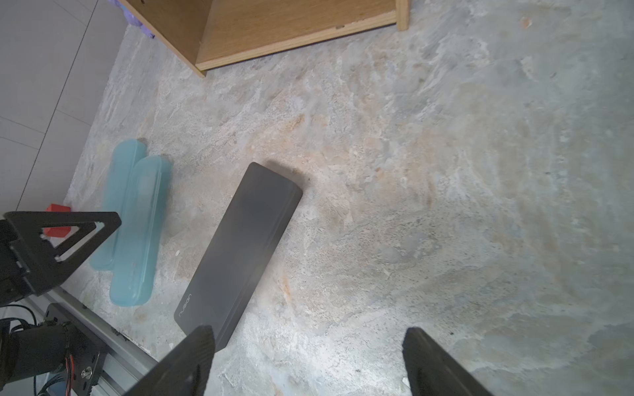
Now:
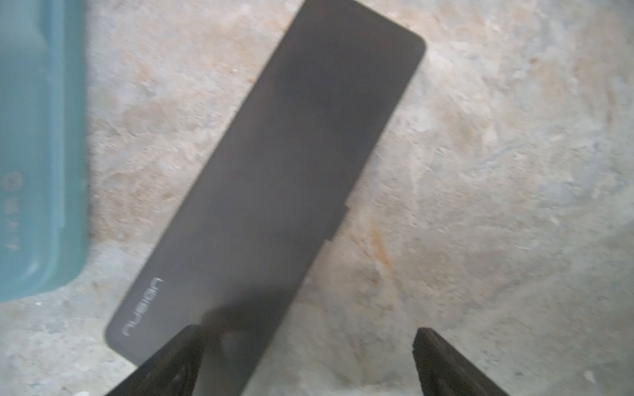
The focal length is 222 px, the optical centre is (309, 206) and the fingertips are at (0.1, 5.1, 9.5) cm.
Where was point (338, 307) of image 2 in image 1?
[265, 316]
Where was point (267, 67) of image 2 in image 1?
[232, 201]
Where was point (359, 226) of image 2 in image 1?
[277, 273]
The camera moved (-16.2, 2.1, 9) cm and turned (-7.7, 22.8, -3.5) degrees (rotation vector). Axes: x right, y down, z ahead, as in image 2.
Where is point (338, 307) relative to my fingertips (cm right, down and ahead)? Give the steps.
Match in image 1: (265, 316)
Lens distortion: small
With the camera's turn undone = (265, 316) rotated by (7.7, -22.8, 3.5) degrees = (158, 291)
Parallax in x = 158 - 338 = -180 px
Pixels from centre = 158 - 309 = -151 px
Depth = (focal length * move right - pixels from centre * move ahead) / parallax = (222 * (-16.2) - (-151) * 9) / (-180) = (-3596.4 - (-1359)) / (-180) = -2237.4 / (-180) = 12.4 cm
Right of the camera: about 1.6 cm
Down from the camera: about 5.3 cm
Offset = (right, down, depth) - fingertips = (1.6, 5.3, 12.4) - (0.1, 5.1, 9.5) = (1.5, 0.2, 2.9) cm
Between the fingers? no
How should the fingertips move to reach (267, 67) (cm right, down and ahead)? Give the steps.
Match in image 1: (232, 201)
Lens distortion: small
With the camera's turn undone = (232, 201) rotated by (7.7, -22.8, 3.5) degrees = (109, 156)
Parallax in x = 109 - 267 = -158 px
Pixels from centre = 109 - 309 = -200 px
Depth = (focal length * move right - pixels from centre * move ahead) / parallax = (222 * (-16.2) - (-200) * 9) / (-158) = (-3596.4 - (-1800)) / (-158) = -1796.4 / (-158) = 11.4 cm
Right of the camera: about -2.1 cm
Down from the camera: about -6.7 cm
Offset = (right, down, depth) - fingertips = (-2.1, -6.7, 11.4) - (0.1, 5.1, 9.5) = (-2.2, -11.8, 1.9) cm
Between the fingers? no
